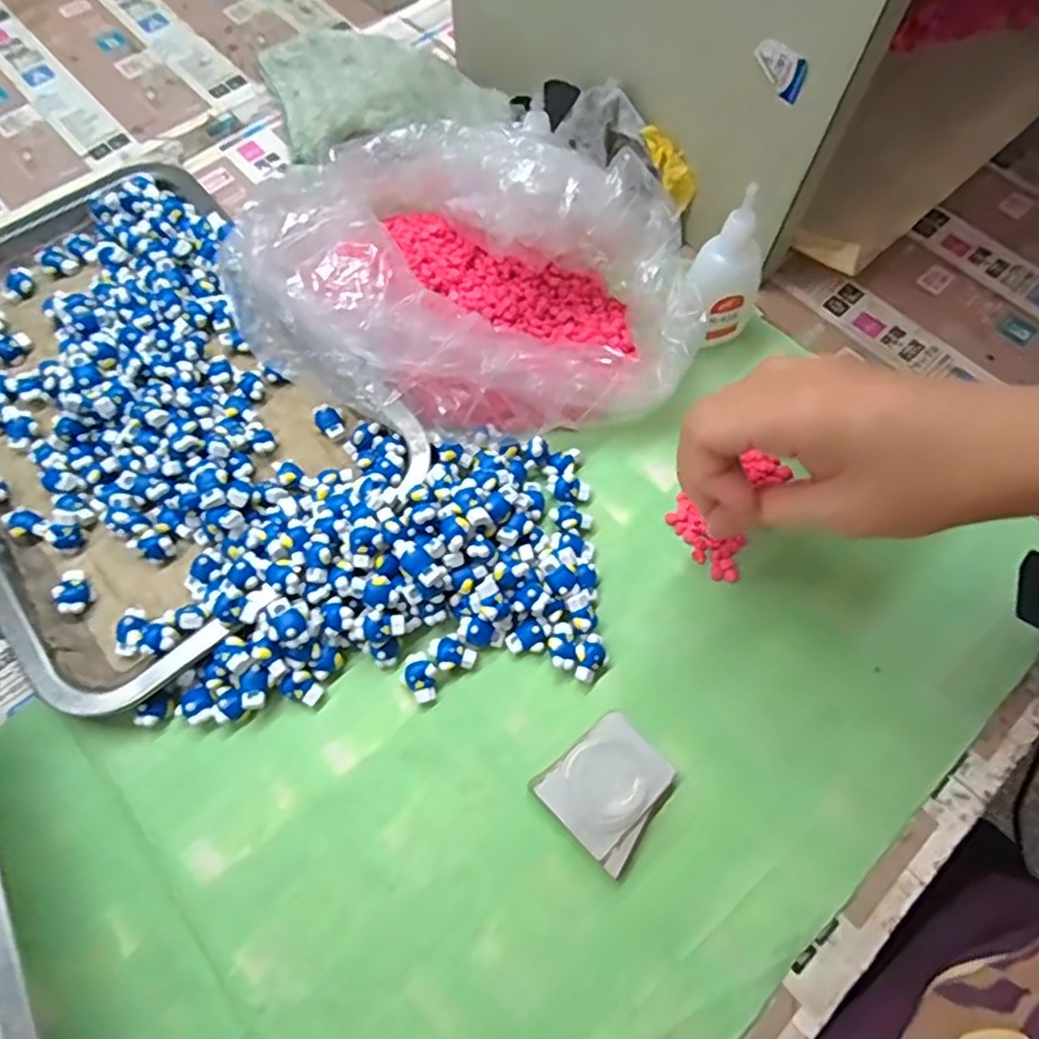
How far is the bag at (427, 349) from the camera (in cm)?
35.0
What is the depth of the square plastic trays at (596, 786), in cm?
28.0
